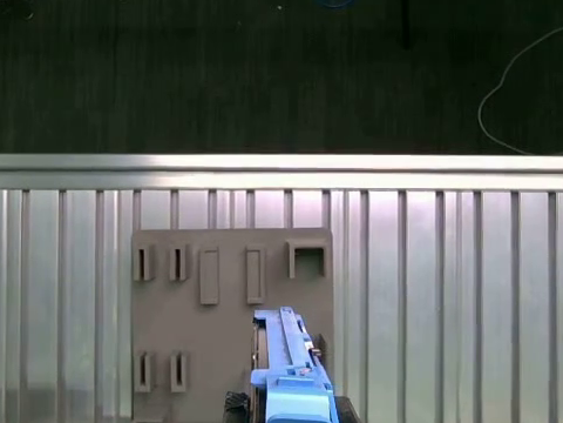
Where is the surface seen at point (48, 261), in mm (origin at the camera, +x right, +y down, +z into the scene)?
(-245, 52, 474)

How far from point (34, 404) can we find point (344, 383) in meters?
0.33

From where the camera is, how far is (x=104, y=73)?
1.30 m

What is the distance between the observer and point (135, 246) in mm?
452

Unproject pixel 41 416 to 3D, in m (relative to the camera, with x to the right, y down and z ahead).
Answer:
(-0.253, 0.216, 0.471)

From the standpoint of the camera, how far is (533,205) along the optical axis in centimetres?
50.0

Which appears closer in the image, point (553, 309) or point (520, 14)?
point (553, 309)

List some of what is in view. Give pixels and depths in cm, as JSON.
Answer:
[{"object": "slatted table", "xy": [472, 319], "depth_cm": 49.4}, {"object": "fixture plate", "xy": [226, 319], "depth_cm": 47.0}]

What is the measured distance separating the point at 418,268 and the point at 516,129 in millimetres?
1041

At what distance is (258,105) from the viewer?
4.309 ft

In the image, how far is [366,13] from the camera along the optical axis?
4.348ft

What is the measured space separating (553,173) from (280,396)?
1.587 ft

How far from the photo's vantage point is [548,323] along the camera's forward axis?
1.634 feet

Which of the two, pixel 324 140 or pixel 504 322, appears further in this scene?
pixel 324 140

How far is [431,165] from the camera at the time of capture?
49.3 centimetres

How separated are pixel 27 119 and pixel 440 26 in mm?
1202

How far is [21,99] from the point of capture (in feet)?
4.21
